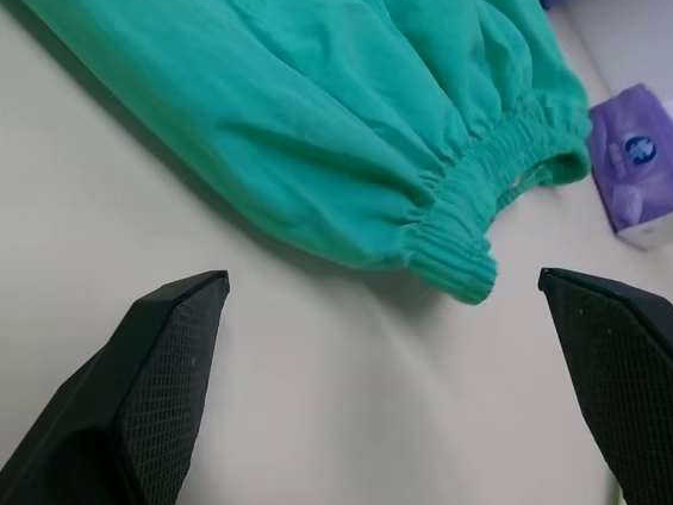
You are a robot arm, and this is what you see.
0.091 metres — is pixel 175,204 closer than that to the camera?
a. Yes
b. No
b. No
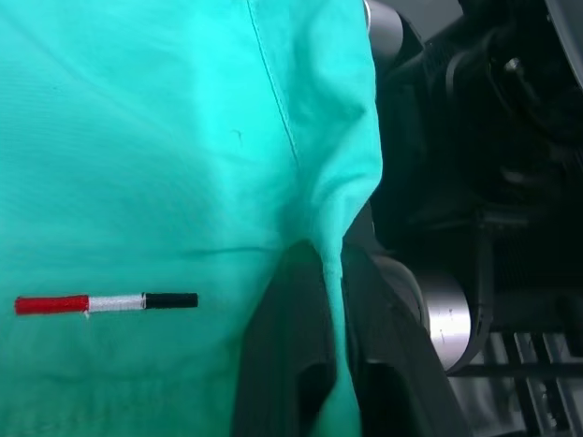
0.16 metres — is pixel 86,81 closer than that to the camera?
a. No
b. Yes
b. Yes
